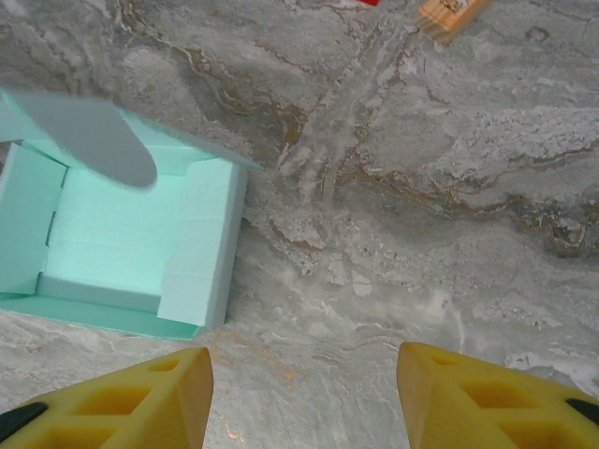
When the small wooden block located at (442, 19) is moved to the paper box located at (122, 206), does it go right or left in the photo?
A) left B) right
A
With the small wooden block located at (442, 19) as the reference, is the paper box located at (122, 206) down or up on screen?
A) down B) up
A
